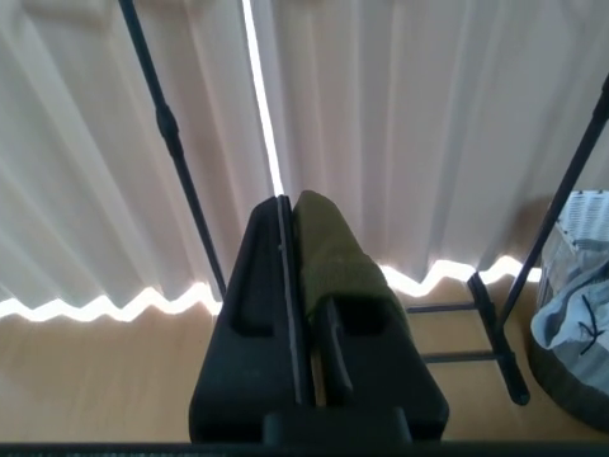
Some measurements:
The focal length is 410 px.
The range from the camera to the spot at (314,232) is 100mm.
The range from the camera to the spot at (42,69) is 753mm.
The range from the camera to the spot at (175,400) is 1189mm.
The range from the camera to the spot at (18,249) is 1164mm.
